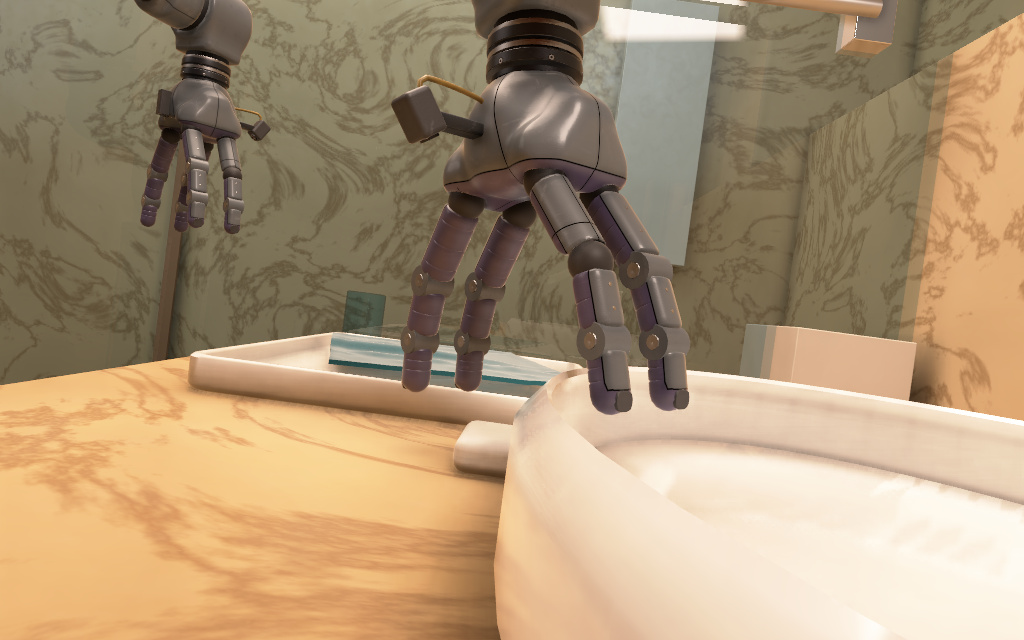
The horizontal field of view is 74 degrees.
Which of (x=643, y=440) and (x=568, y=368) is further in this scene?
(x=568, y=368)

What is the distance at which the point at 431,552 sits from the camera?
0.269 m

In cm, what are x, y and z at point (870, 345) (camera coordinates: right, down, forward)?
(53.3, 3.8, 100.5)

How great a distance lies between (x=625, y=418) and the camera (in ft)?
1.525

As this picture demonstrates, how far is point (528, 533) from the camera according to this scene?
154mm

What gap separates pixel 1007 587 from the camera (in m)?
0.268

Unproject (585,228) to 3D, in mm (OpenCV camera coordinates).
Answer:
(37, -46, 339)

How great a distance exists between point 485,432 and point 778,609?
13.61 inches

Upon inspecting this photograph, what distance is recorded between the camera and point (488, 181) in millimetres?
390

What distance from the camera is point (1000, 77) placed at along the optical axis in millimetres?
962

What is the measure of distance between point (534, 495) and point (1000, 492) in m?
0.433

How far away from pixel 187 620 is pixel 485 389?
0.560 m

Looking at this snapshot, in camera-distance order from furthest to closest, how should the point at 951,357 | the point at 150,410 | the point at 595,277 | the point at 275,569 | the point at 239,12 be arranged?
the point at 951,357 → the point at 239,12 → the point at 150,410 → the point at 595,277 → the point at 275,569

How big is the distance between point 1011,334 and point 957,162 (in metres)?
0.305

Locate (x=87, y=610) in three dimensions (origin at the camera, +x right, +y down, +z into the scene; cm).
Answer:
(-12.0, 8.2, 19.1)

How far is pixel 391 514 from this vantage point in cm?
30.9

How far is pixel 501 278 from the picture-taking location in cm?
46.7

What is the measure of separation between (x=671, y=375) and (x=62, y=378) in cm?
47.1

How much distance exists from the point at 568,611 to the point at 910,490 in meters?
0.414

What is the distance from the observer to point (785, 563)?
0.261 metres

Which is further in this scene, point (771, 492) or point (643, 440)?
point (643, 440)

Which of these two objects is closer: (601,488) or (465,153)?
(601,488)

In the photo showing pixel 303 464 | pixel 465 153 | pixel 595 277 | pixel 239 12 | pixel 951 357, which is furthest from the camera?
pixel 951 357
